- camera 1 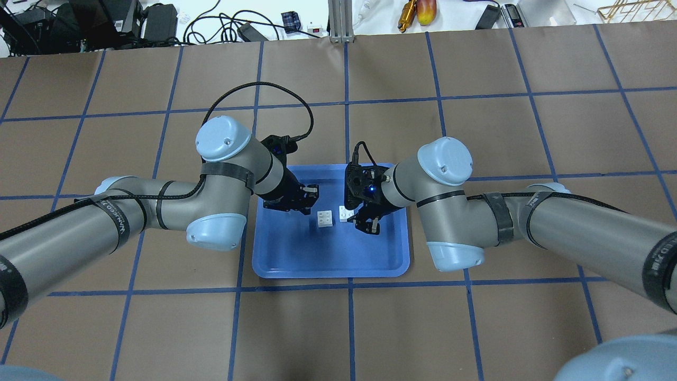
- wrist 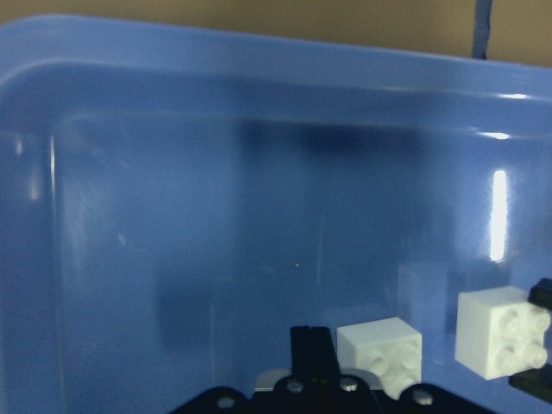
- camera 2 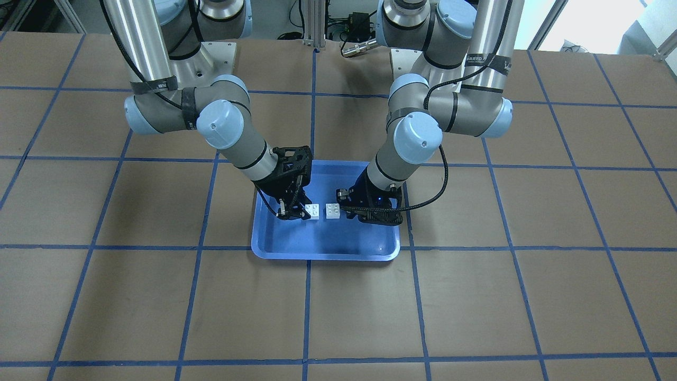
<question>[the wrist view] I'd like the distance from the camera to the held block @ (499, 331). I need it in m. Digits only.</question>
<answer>0.18</answer>
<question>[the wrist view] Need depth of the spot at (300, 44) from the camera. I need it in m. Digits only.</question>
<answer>0.13</answer>
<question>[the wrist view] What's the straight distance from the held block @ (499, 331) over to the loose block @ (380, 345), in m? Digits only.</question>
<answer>0.06</answer>
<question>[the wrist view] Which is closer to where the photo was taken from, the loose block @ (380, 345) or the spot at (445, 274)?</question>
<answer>loose block @ (380, 345)</answer>
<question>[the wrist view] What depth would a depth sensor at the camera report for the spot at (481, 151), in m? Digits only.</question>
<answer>0.19</answer>
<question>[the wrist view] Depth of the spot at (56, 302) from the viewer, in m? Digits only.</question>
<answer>0.15</answer>
